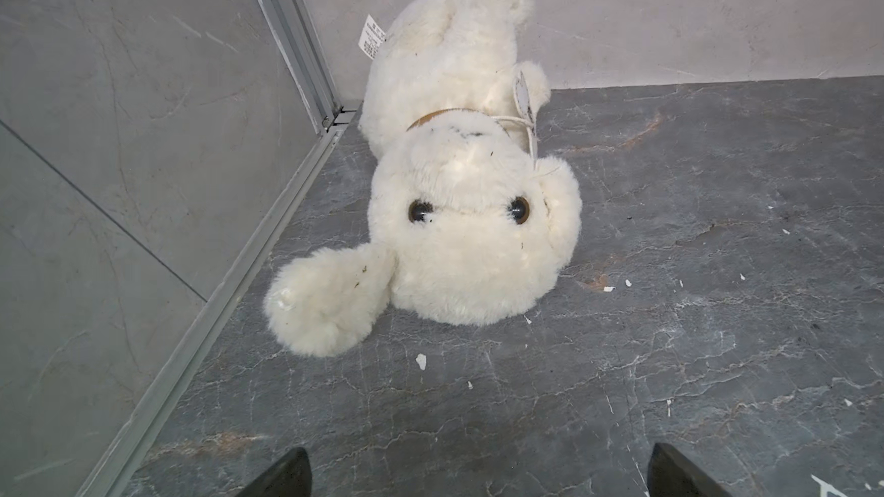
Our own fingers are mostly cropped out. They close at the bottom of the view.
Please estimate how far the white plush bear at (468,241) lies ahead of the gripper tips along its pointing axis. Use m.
0.103 m
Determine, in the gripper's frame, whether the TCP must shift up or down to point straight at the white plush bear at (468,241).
up
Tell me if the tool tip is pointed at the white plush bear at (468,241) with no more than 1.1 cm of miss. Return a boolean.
false
